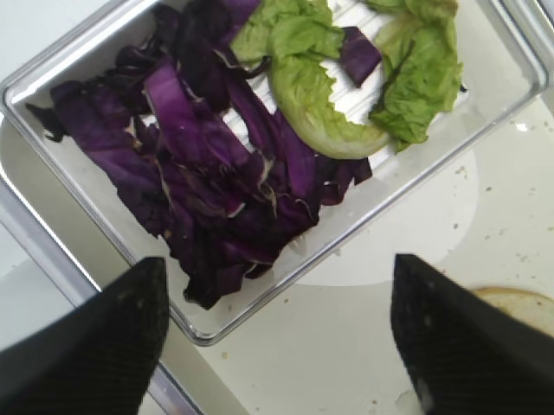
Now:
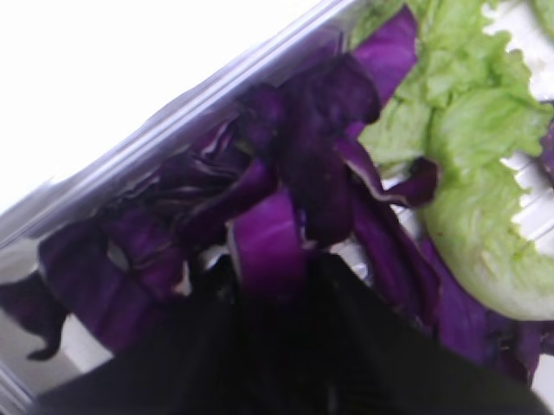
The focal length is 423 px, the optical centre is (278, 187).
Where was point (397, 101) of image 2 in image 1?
[251, 25]
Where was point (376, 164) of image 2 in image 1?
[240, 59]
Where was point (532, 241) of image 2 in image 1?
[344, 114]
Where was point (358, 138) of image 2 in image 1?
[230, 45]
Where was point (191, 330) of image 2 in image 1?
on the gripper
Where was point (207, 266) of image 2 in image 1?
[146, 126]
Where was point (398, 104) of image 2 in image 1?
[251, 26]
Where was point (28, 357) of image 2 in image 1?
[46, 136]
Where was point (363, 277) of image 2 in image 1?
[242, 135]
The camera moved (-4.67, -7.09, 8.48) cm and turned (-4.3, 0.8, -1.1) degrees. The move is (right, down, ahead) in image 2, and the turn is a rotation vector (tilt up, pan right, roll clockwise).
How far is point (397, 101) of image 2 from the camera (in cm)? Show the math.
Match in image 1: (251, 25)
Lens distortion: small
Corrected for the turn = (251, 25) rotated by (4.3, -0.8, 1.1) degrees = (248, -13)
Disparity in x = 248 − 397 = -149 px
Pixels from centre = 248 − 278 = -30 px
Depth = (focal length × move right − pixels from centre × move ahead) ÷ disparity = (423 × (-4.67) − (-30) × 8.48) ÷ (-149) = (-1975.41 − (-254.4)) ÷ (-149) = -1721.01 ÷ (-149) = 11.6 cm
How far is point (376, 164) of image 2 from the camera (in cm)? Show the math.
Match in image 1: (240, 59)
Lens distortion: small
Corrected for the turn = (240, 59) rotated by (4.3, -0.8, 1.1) degrees = (236, 22)
Disparity in y = 22 − 164 = -142 px
Pixels from centre = 22 − 187 = -165 px
Depth = (focal length × move down − pixels from centre × move ahead) ÷ disparity = (423 × (-7.09) − (-165) × 8.48) ÷ (-142) = (-2999.07 − (-1399.2)) ÷ (-142) = -1599.87 ÷ (-142) = 11.3 cm
